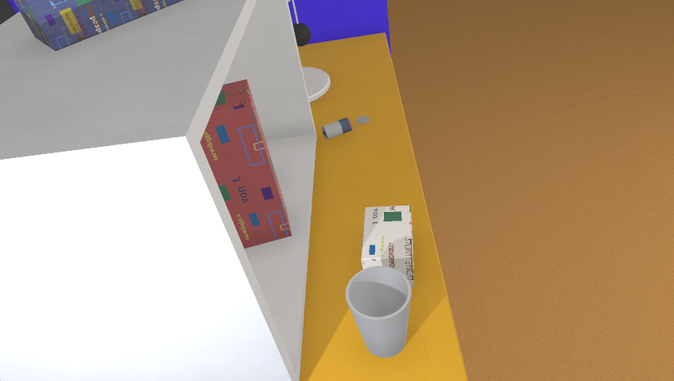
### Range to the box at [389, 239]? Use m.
From the lens, the box at [389, 239] is about 0.569 metres away.

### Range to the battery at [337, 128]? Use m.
From the lens, the battery at [337, 128] is about 0.838 metres away.

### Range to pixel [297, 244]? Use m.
From the lens, pixel [297, 244] is about 0.641 metres away.

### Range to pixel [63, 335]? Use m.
From the lens, pixel [63, 335] is about 0.421 metres away.

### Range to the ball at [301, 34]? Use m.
From the lens, the ball at [301, 34] is about 0.804 metres away.

